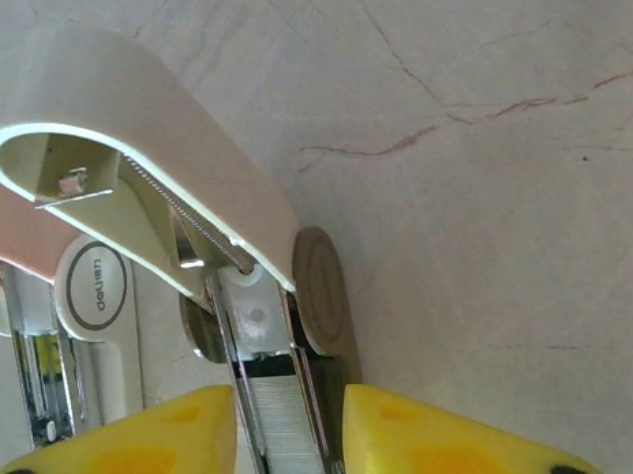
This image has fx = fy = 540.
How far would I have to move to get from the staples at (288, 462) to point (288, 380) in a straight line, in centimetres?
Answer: 1.8 cm
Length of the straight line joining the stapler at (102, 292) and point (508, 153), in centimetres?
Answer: 9.5 cm
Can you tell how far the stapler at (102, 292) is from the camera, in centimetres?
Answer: 12.5 cm
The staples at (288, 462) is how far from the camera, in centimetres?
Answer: 11.1 cm
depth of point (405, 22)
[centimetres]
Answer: 11.1 cm
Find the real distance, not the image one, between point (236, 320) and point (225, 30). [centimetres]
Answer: 6.7 cm
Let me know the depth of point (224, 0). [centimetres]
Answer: 12.2 cm
